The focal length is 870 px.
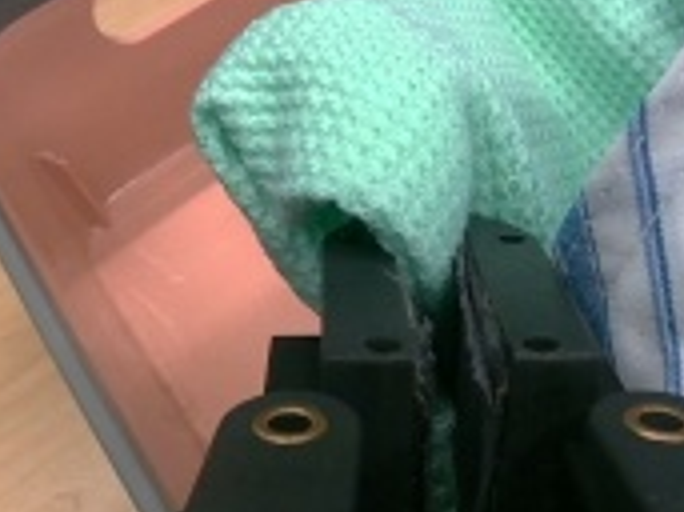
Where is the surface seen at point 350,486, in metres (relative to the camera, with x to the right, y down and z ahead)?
(0.001, 0.018, 0.067)

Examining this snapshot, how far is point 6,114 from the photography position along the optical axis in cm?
26.4

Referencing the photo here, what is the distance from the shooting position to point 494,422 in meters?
0.083

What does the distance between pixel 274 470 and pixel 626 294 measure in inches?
1.94

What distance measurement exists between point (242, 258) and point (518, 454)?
0.705 feet

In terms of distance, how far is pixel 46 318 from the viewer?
0.185 meters

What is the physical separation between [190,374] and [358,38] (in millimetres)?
184

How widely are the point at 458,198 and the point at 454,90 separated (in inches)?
0.50

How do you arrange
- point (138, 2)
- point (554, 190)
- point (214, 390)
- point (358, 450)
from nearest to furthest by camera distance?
point (358, 450) < point (554, 190) < point (214, 390) < point (138, 2)

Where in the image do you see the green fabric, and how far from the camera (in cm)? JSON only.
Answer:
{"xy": [450, 106], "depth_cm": 10.3}

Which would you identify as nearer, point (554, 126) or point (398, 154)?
point (398, 154)

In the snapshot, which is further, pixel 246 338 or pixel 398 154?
pixel 246 338

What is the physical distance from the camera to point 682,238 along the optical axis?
0.094 m

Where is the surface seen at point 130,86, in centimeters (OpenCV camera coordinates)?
(-7.0, -5.6, 29.3)

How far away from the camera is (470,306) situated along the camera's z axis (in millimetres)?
96

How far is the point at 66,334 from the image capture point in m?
0.183

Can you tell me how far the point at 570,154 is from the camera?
13.5cm

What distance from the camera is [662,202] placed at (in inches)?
3.74
